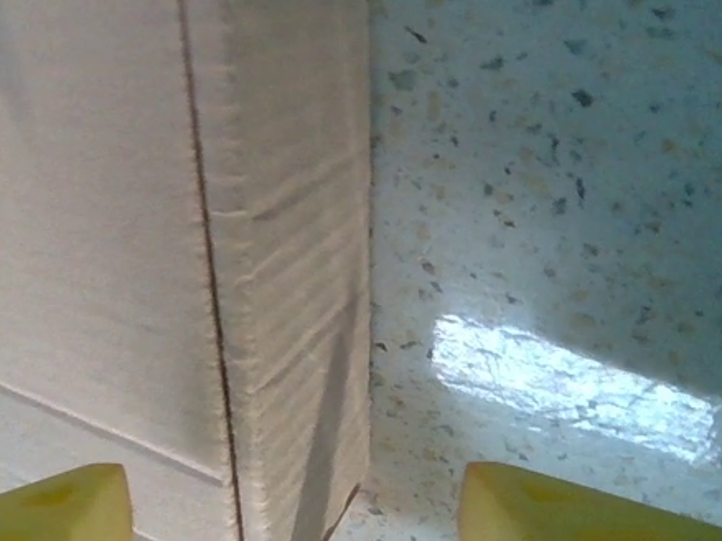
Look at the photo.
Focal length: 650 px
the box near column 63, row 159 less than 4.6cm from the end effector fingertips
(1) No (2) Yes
1
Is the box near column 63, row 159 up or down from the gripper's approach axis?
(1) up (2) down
1
